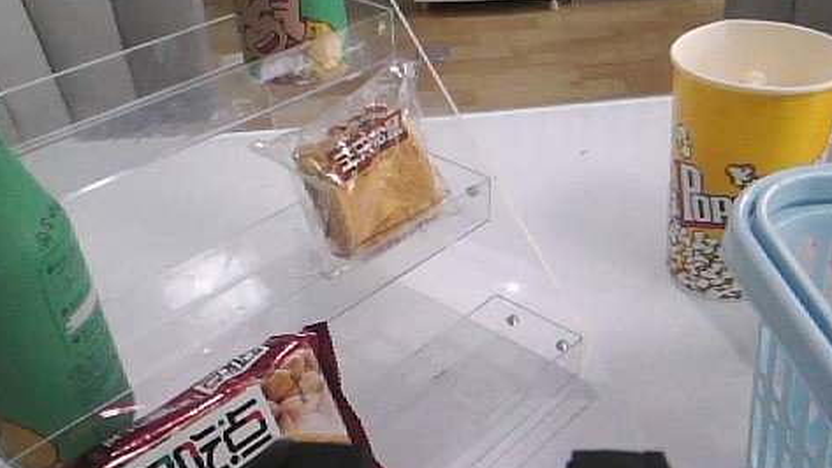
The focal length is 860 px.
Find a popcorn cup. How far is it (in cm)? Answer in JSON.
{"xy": [759, 88], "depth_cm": 53.9}
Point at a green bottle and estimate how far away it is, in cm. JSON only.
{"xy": [0, 282], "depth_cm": 34.4}
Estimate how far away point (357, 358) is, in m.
0.62
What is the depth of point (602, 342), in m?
0.62
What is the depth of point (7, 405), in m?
0.38
